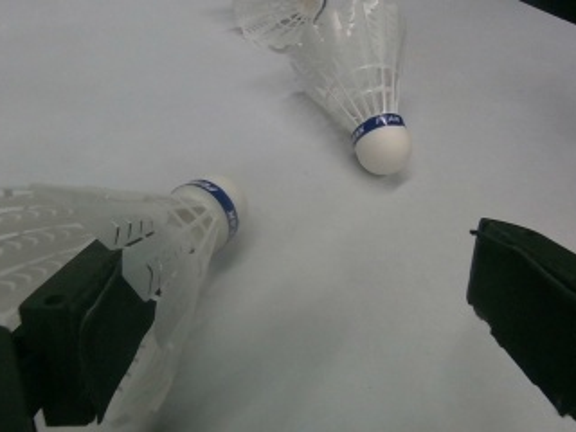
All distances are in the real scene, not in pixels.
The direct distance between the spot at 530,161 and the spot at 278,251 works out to 0.167 m.
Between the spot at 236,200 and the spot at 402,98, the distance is 0.159 m.
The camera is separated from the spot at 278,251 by 0.155 m.
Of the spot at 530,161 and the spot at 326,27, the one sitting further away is the spot at 530,161.
